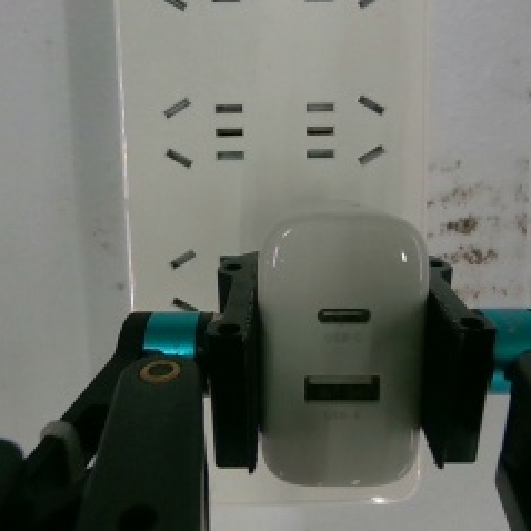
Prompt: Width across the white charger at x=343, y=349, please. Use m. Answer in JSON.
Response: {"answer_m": 0.029}

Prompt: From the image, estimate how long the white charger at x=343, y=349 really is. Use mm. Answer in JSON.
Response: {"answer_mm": 51}

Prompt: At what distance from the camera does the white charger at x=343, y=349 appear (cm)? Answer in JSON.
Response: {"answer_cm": 8.7}

